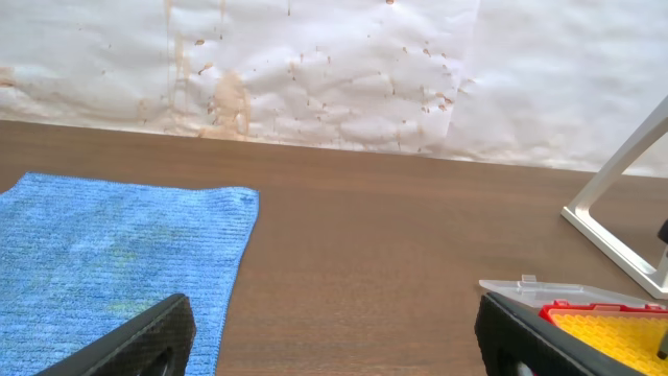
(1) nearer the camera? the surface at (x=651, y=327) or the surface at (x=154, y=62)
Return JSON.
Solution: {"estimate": "surface at (x=651, y=327)"}
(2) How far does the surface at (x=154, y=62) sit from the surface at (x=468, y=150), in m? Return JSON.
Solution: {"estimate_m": 0.566}
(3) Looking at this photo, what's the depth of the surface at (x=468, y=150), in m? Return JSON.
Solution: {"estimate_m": 0.639}
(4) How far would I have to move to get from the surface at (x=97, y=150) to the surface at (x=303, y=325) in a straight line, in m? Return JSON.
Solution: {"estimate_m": 0.432}
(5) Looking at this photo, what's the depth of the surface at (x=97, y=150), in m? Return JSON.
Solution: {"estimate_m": 0.509}
